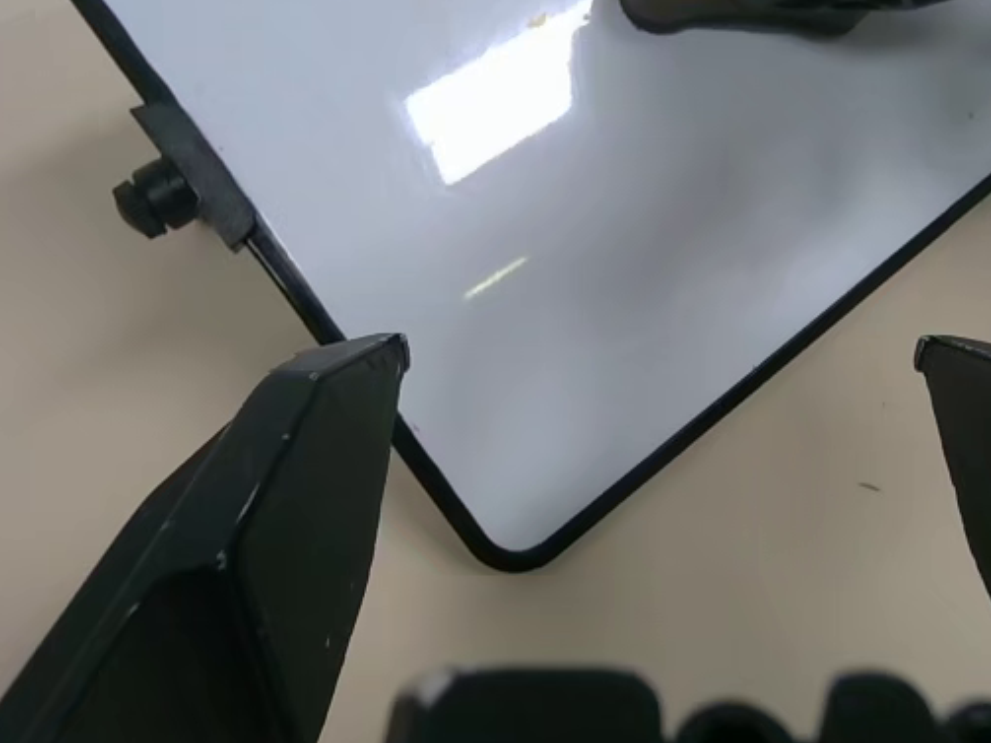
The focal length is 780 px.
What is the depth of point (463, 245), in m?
0.164
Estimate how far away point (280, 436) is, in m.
0.068
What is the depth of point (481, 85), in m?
0.169
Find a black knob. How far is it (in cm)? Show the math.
Position in the image: (154, 192)
Opposite edges: (127, 223), (183, 181)
Size in pixels = √((183 - 127)² + (223 - 181)²) = 70 px
Real size ≈ 1.3 cm
Depth = focal length × real size / size in pixels = 780 × 1.3 / 70 = 14.5 cm
